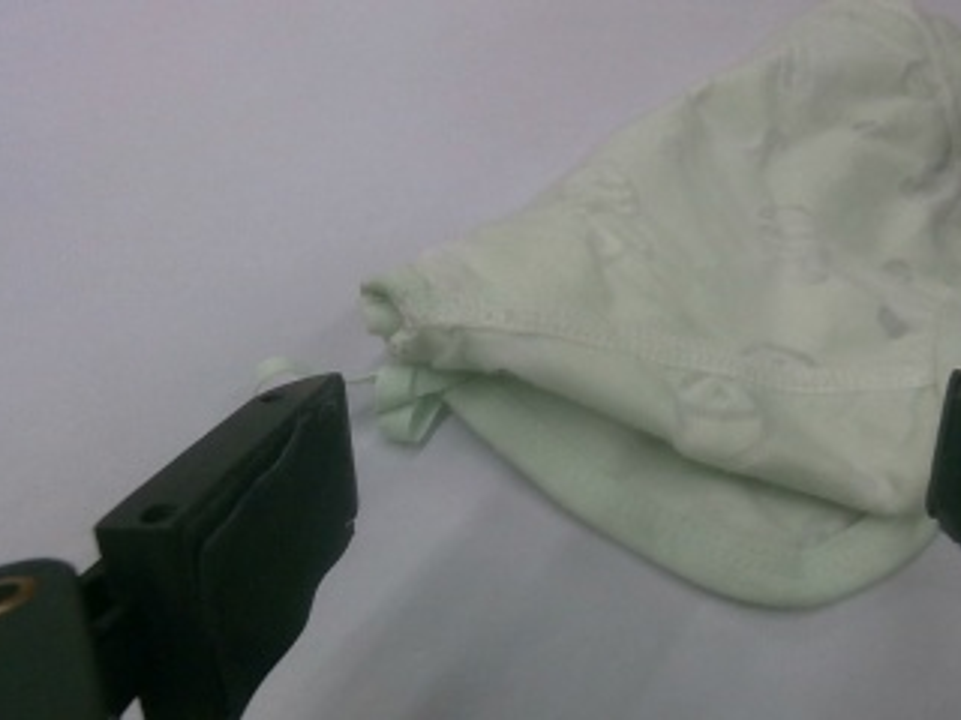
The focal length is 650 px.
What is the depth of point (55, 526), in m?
0.128
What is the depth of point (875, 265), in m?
0.180
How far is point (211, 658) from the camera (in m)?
0.062
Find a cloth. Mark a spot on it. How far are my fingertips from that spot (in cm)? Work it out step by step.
Where the fingertips would meet: pixel (629, 403), depth: about 11.4 cm
Cloth: pixel (749, 301), depth: about 15.9 cm
Ahead = object depth - fingertip depth = 15.9 - 11.4 = 4.5 cm
Right of the fingertips: about 3.3 cm
Down from the fingertips: about -2.2 cm
Total distance = sqrt(ahead^2 + right^2 + down^2) = sqrt(4.5^2 + 3.3^2 + (-2.2)^2) = 6.0 cm
